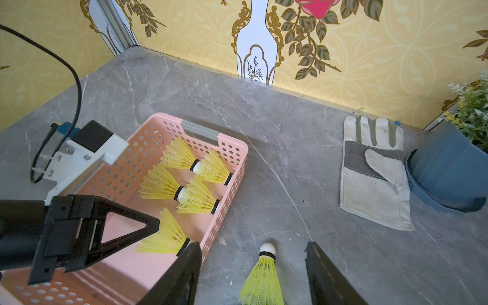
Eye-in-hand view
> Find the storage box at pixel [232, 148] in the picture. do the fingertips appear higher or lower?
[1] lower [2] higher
1
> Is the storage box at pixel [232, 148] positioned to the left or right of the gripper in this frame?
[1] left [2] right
1
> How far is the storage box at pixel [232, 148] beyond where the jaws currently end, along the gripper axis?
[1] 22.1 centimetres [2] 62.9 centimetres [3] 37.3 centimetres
1
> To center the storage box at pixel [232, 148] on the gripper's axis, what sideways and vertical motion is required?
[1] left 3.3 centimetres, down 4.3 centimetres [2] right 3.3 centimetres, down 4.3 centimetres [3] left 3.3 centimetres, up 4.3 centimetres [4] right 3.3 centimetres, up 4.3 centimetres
1
